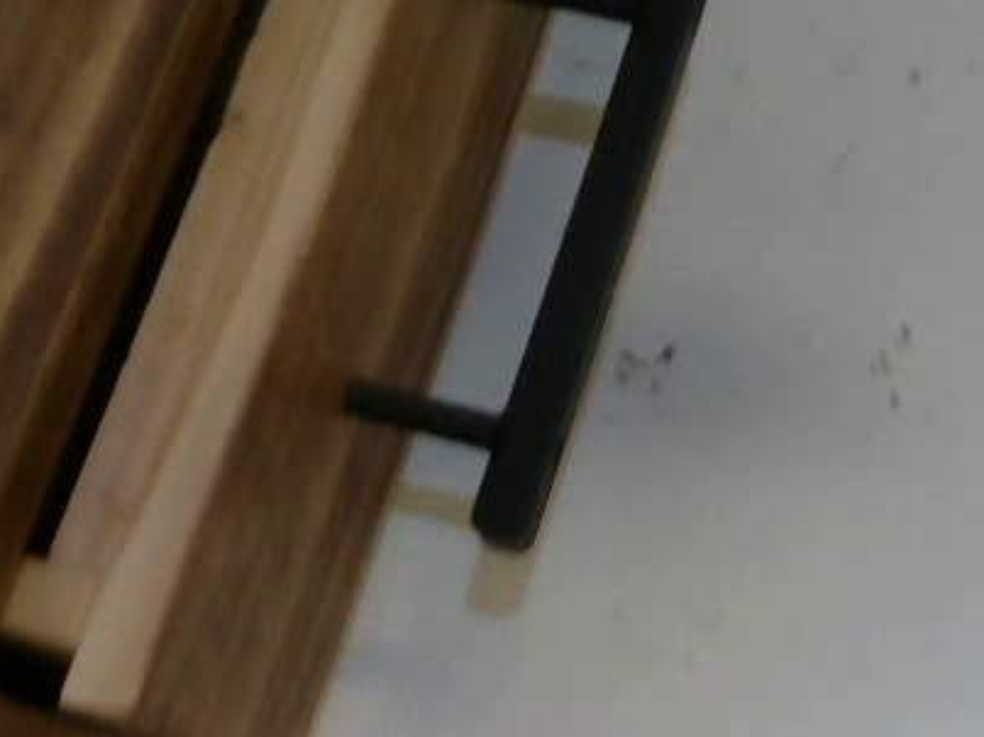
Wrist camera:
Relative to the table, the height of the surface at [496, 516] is 6.7 centimeters.
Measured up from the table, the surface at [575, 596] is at 0.0 centimeters.
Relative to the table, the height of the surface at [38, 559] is 11.5 centimeters.
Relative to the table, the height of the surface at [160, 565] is 11.7 centimeters.
